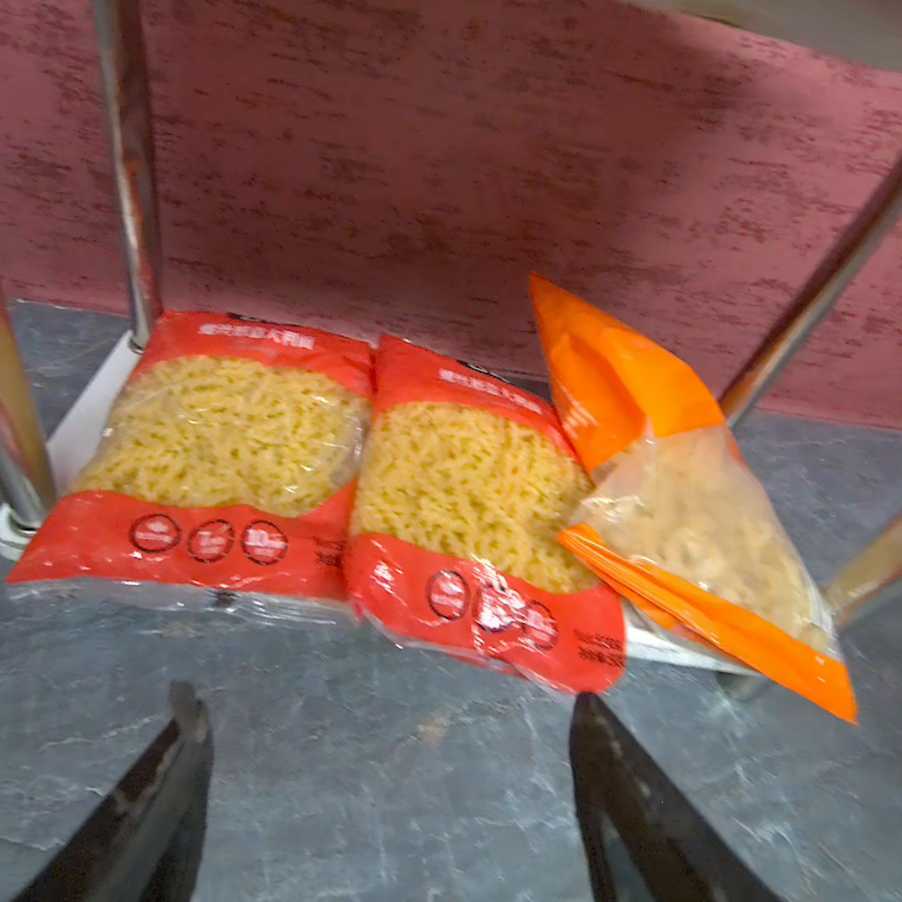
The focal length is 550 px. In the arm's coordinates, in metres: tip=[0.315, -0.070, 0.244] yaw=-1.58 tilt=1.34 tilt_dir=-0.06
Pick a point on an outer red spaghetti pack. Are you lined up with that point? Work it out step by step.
Outer red spaghetti pack: pixel (199, 515)
Spot straight below the gripper: below the image
Offset right in the image ≈ -0.070 m
Offset up in the image ≈ 0.142 m
Image right, in the arm's axes = (cos(yaw), sin(yaw)) = (cos(-1.58), sin(-1.58)) = (-0.009, -1.000)
Image up, in the arm's axes = (-sin(yaw), cos(yaw)) = (1.000, -0.009)
Move = offset right × image right + offset up × image up = -0.070 × (-0.009, -1.000) + 0.142 × (1.000, -0.009) = (0.143, 0.069) m
Goal = tip + move = (0.315, -0.070) + (0.143, 0.069) = (0.458, -0.001) m
Length of the move = √(0.143² + 0.069²) = 0.159 m
Lined up (within 0.02 m)? 0.159 ≥ 0.02, so no
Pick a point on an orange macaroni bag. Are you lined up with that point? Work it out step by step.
Orange macaroni bag: pixel (679, 532)
Spot straight below the gripper: below the image
Offset right in the image ≈ 0.190 m
Offset up in the image ≈ 0.153 m
Image right, in the arm's axes = (cos(yaw), sin(yaw)) = (cos(-1.58), sin(-1.58)) = (-0.009, -1.000)
Image up, in the arm's axes = (-sin(yaw), cos(yaw)) = (1.000, -0.009)
Move = offset right × image right + offset up × image up = 0.190 × (-0.009, -1.000) + 0.153 × (1.000, -0.009) = (0.151, -0.191) m
Goal = tip + move = (0.315, -0.070) + (0.151, -0.191) = (0.466, -0.261) m
Length of the move = √(0.151² + (-0.191)²) = 0.243 m
Lined up (within 0.02 m)? 0.243 ≥ 0.02, so no
